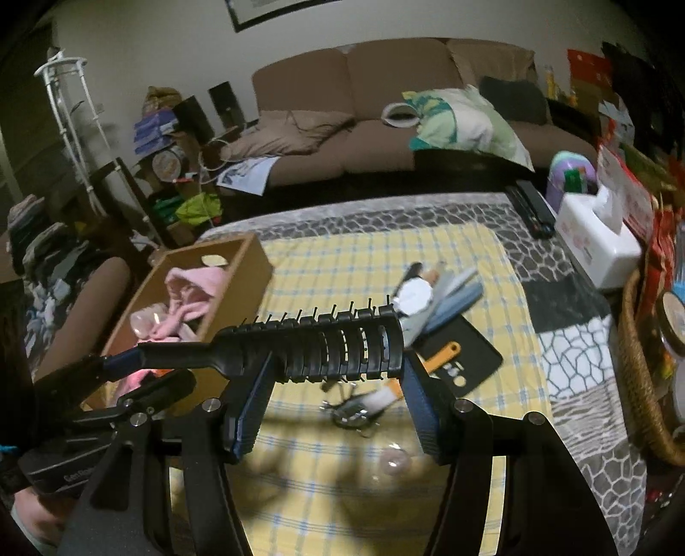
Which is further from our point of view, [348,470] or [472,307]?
[472,307]

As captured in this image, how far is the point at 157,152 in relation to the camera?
4.224ft

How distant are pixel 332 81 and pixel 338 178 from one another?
2.424 ft

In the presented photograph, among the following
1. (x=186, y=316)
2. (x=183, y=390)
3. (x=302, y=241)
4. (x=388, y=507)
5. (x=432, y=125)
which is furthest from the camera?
(x=432, y=125)

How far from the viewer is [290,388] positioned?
30.8cm

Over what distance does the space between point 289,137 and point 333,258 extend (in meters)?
0.801

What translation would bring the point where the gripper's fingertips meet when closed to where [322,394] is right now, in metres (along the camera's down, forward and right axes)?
(0.095, 0.164, -0.017)

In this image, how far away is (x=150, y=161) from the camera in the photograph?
4.379 ft

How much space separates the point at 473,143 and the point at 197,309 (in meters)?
0.954

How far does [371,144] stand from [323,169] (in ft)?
0.716

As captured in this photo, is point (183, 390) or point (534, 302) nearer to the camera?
point (183, 390)

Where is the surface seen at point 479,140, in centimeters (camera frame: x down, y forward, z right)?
(-50.4, 72.3, 50.1)

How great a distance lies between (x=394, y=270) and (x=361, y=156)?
708 mm

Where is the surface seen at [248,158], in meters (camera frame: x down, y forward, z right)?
(-0.580, 1.073, -0.404)

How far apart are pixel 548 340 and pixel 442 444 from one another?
0.315 metres

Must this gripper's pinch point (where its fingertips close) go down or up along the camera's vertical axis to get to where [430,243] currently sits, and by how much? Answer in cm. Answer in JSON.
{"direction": "up", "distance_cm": 10.5}

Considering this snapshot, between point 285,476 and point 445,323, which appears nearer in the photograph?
point 285,476

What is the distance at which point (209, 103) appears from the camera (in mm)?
1384

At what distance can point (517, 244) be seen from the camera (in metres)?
0.384

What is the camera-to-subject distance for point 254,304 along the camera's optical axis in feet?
1.310

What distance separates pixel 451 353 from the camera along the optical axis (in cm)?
27.2

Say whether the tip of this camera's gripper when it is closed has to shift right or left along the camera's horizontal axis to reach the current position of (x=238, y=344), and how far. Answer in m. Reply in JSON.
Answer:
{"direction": "left", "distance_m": 0.053}

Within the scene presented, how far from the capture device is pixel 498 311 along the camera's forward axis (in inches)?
12.04

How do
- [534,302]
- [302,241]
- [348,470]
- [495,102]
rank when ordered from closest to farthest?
[348,470]
[534,302]
[302,241]
[495,102]

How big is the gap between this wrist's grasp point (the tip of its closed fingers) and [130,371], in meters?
0.163

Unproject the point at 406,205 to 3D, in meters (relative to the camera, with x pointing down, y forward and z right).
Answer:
(-0.169, 0.537, 0.152)

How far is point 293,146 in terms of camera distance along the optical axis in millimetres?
975
